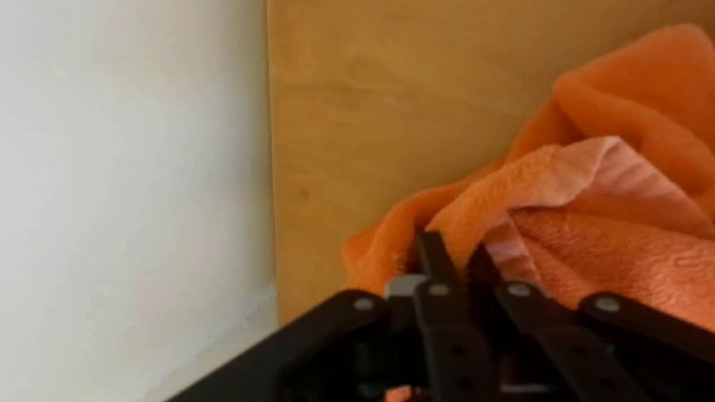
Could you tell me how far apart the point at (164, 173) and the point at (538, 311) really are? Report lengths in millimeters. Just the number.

403

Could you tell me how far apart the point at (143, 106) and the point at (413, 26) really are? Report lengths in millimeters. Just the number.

224

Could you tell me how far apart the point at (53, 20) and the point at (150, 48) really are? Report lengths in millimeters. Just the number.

72

